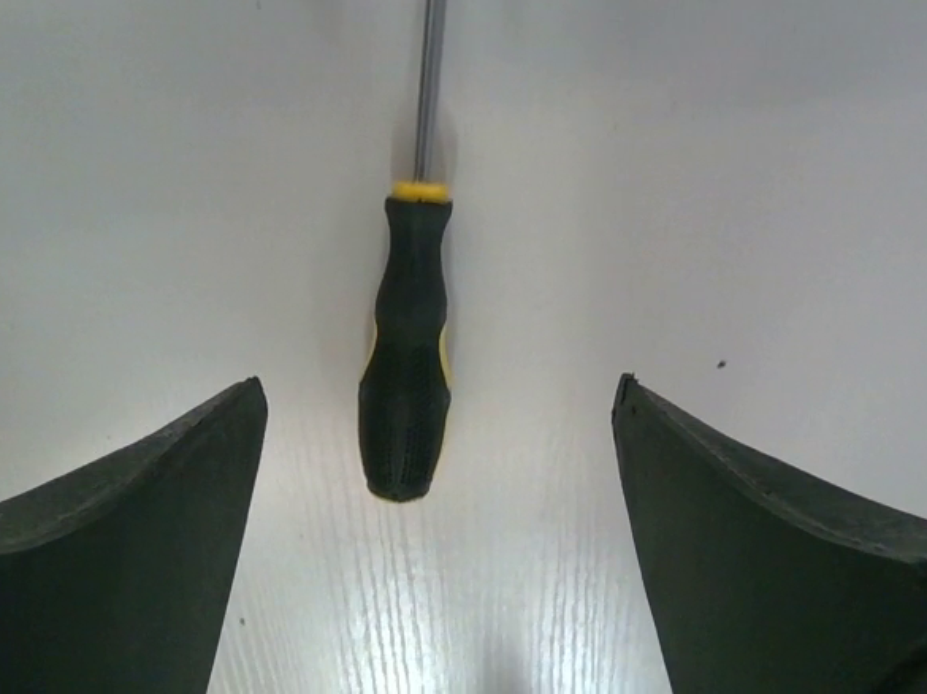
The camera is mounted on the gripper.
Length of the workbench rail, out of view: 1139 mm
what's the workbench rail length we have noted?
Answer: The workbench rail is noted as 1139 mm long.
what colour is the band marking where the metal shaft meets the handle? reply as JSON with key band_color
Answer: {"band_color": "yellow"}
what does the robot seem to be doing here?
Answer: It looks like the open gripper is lining up to grasp a screwdriver lying on the table.
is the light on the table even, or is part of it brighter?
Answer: It's uneven, with a brighter glare on the table toward the bottom of the frame.
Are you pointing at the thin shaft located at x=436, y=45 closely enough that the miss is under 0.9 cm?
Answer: nope
